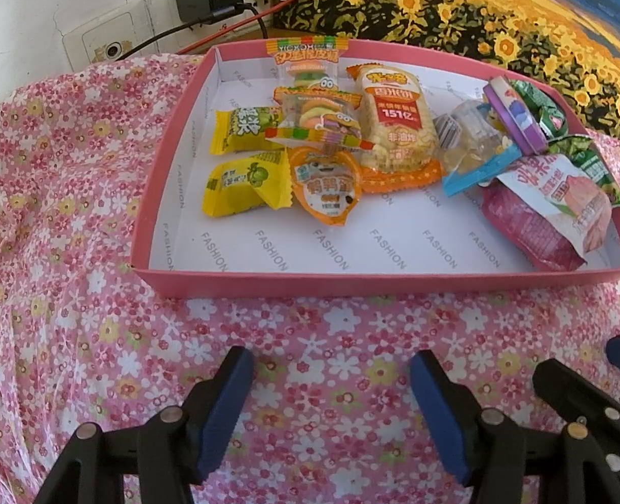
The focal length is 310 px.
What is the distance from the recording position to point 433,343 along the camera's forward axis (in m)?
0.12

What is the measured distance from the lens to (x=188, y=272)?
0.331 feet

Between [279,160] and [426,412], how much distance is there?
0.12 m

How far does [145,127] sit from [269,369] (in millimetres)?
182

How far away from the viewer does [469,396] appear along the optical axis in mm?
75

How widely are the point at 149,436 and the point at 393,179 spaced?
148mm

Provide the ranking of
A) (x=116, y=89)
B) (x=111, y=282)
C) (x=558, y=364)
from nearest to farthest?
1. (x=558, y=364)
2. (x=111, y=282)
3. (x=116, y=89)

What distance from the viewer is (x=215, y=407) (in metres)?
0.08

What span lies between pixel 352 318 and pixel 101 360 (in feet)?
0.37

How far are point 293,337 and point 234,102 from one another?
0.517ft

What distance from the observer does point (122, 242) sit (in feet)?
0.46

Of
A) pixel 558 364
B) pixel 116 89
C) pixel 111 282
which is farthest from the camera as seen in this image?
pixel 116 89

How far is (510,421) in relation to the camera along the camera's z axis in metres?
0.06

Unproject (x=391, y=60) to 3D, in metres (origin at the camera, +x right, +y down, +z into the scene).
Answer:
(0.057, -0.142, 0.191)

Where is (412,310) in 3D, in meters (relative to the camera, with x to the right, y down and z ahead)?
(0.044, 0.025, 0.126)

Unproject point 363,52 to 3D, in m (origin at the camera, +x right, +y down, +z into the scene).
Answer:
(0.036, -0.143, 0.187)

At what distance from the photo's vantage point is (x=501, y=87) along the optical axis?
12.5cm

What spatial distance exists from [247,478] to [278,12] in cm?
44.5

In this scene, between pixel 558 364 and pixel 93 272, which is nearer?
pixel 558 364

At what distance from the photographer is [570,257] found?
0.11 m

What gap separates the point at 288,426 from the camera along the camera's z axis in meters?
0.10

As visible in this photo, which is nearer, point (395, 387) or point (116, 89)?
point (395, 387)

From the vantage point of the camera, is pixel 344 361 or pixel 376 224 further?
pixel 376 224
